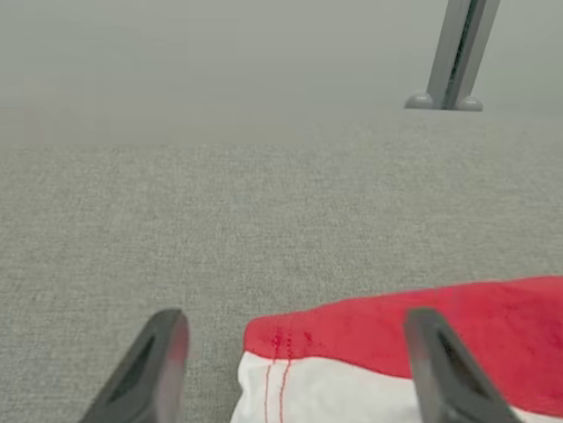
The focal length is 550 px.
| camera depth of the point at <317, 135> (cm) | 37.9 |
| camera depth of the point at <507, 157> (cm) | 36.1 |
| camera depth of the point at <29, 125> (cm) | 37.6 |
